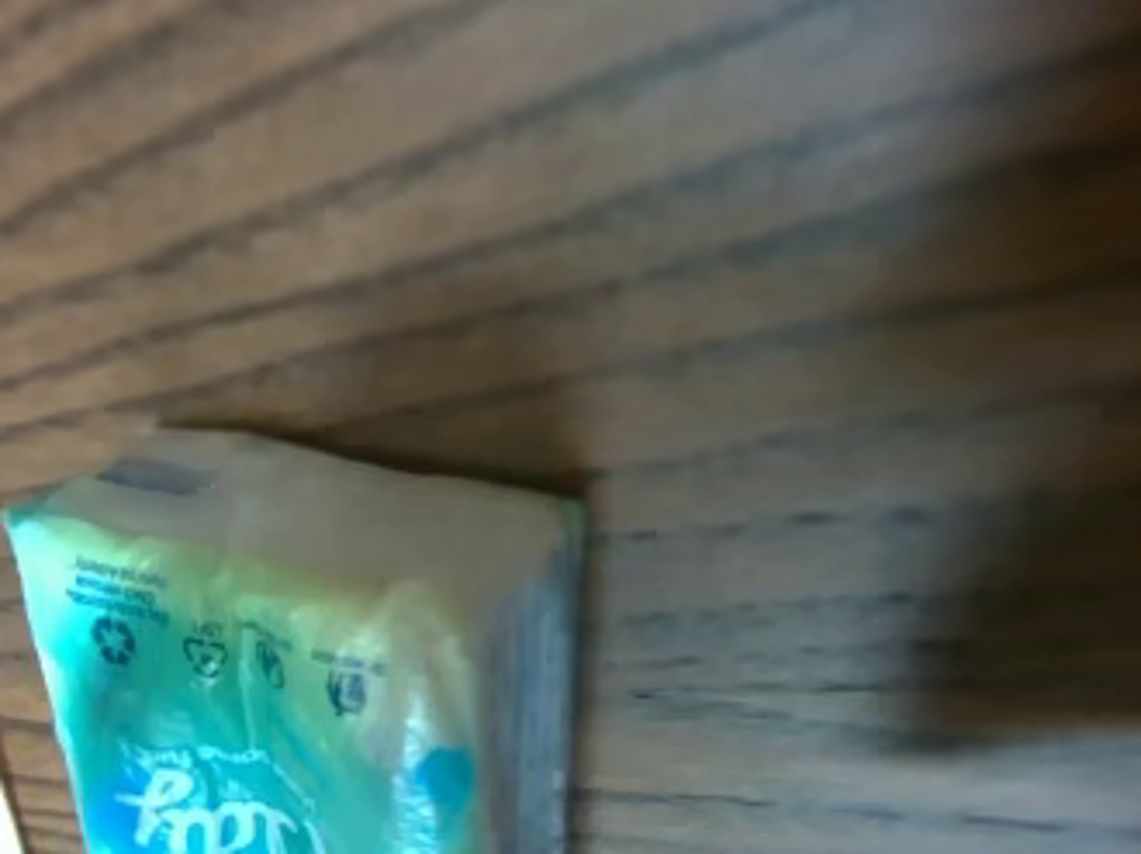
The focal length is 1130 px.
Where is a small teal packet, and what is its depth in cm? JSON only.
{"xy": [302, 606], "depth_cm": 9.1}
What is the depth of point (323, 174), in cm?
10.6
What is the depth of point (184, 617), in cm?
9.6
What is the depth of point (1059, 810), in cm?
10.2
